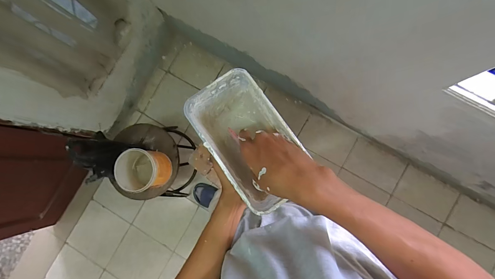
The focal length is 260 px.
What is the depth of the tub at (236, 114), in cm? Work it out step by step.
Edge pixels: (204, 86), (286, 201)
True size ≈ 23.5 cm
Apparent size = √((286 - 204)² + (201 - 86)²) = 141 px
Distance = focal length × true size / apparent size = 260 × 23.5 / 141 = 43.3 cm
